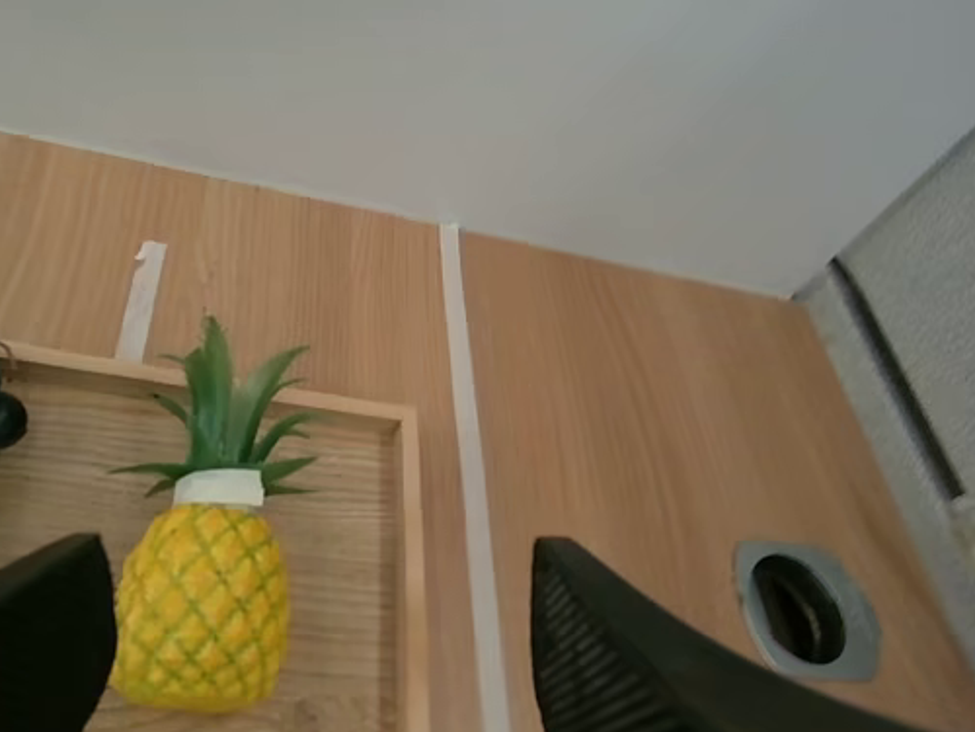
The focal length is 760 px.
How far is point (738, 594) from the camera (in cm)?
36.9
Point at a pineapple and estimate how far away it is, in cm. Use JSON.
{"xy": [201, 592], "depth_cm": 22.8}
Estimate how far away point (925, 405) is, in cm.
43.6
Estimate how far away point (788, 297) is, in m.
0.53
